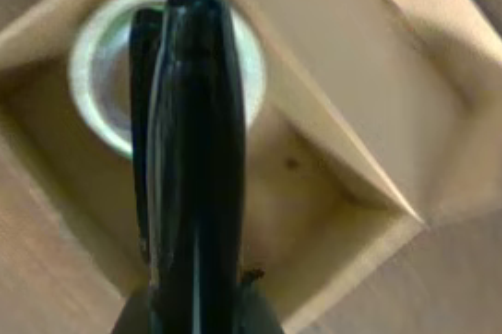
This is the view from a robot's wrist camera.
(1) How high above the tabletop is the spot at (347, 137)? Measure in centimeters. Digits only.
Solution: 9.5
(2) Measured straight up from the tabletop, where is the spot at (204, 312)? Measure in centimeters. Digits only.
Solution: 30.0
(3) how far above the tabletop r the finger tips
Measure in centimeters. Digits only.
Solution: 28.2
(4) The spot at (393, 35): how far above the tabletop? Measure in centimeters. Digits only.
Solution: 1.6
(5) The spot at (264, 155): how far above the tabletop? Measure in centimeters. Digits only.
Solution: 0.0
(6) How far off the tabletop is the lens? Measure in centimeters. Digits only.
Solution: 37.9
